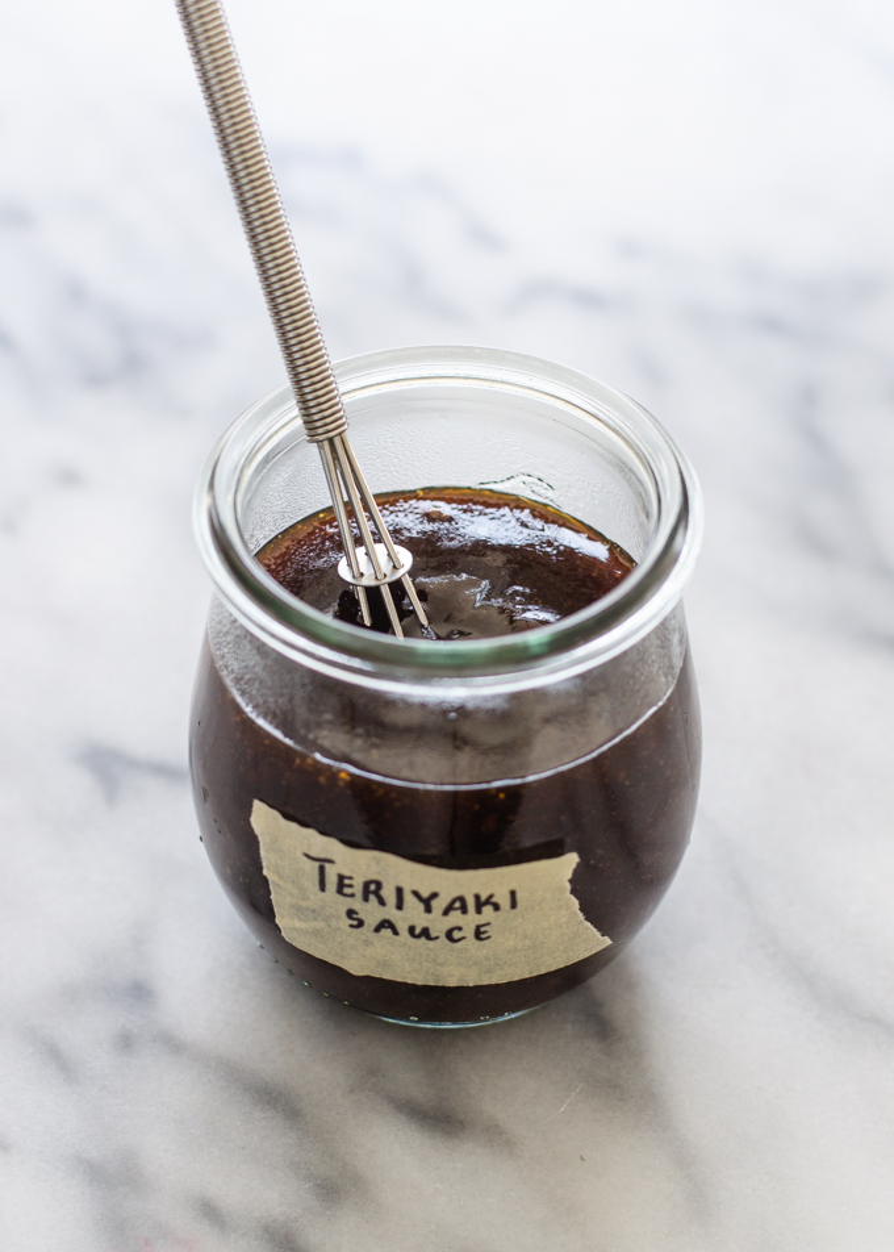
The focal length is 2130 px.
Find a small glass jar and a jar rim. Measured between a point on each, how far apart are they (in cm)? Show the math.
Small glass jar: at (448, 742), depth ~ 29.1 cm
Jar rim: at (471, 654), depth ~ 27.6 cm
Gap in the image plane ~ 1.3 cm
Depth gap = 29.1 - 27.6 = 1.5 cm
Distance = sqrt(gap in the image plane**2 + depth gap**2) = sqrt(1.3**2 + 1.5**2) = 2.0 cm
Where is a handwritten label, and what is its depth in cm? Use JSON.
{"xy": [420, 910], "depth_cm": 29.8}
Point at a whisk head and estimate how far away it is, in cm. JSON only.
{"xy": [370, 550], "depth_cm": 30.4}
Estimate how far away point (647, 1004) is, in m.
0.35
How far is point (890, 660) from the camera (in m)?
0.40
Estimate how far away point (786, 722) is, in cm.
39.3
